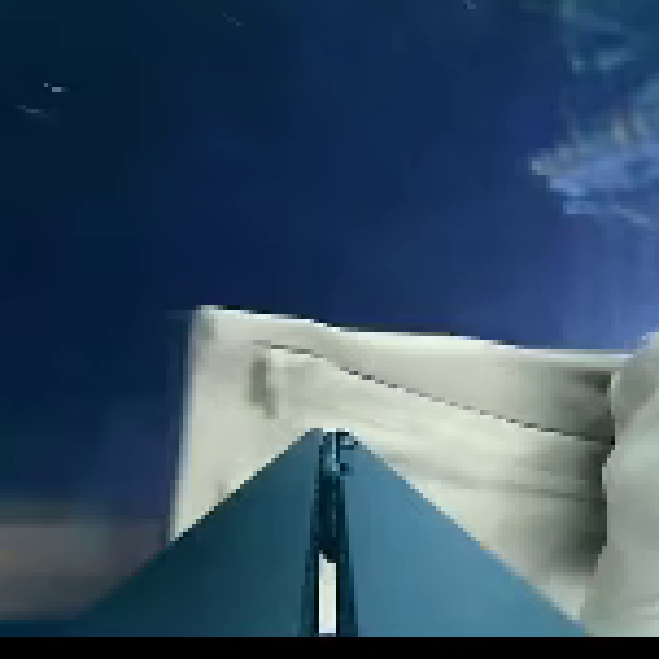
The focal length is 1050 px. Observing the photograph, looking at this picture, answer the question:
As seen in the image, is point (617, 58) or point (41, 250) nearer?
point (41, 250)

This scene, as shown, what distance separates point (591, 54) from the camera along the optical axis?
0.659m

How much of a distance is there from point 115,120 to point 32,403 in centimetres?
14.2

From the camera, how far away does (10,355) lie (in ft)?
1.559

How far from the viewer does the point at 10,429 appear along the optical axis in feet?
1.555

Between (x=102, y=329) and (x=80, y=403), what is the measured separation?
36 mm

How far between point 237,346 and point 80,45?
0.164 m

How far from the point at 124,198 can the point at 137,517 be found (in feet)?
0.502

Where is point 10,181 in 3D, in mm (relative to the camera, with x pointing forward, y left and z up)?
(477, 147, 68)

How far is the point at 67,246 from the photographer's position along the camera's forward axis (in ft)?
1.606

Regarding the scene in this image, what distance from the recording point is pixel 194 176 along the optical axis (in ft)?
1.717

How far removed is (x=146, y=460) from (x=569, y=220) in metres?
0.303

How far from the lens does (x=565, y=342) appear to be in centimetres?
63.8

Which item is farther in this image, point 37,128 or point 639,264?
point 639,264

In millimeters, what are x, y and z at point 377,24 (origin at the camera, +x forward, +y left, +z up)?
(582, -27, 171)

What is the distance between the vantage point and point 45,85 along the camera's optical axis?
0.487m

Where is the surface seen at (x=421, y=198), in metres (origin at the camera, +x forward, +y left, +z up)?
(0.592, -0.052, 0.074)

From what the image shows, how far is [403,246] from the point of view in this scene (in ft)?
1.916

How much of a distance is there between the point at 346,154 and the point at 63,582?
0.864ft

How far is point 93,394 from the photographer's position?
1.619 feet
